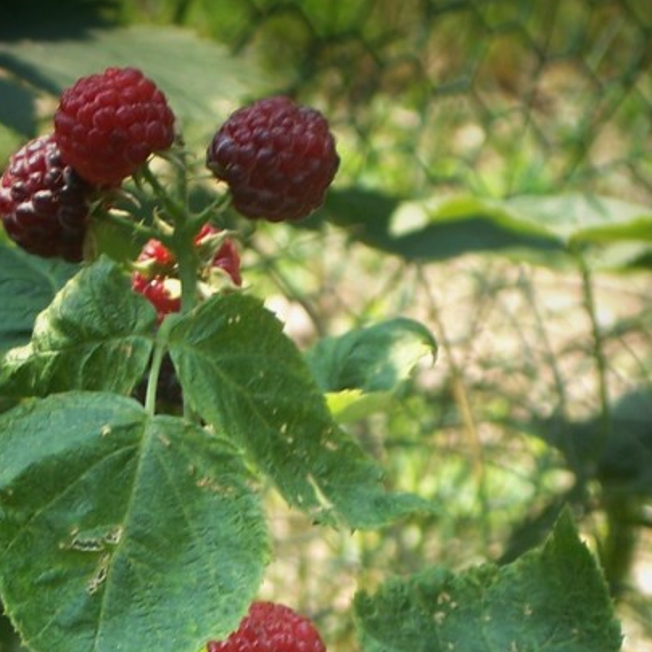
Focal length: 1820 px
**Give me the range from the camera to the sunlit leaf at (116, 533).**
~17.4 centimetres

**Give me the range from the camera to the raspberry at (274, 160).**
~18.9 centimetres

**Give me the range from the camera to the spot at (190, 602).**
~17.0 centimetres

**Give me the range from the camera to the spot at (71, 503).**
~17.4 centimetres

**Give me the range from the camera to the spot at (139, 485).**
~17.6 centimetres

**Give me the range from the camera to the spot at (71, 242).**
~19.6 centimetres

